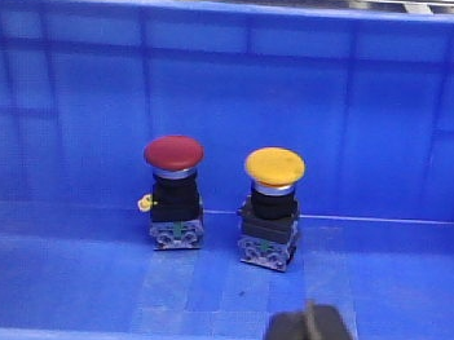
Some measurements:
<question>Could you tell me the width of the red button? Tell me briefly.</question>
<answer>Just about 3.8 cm.</answer>
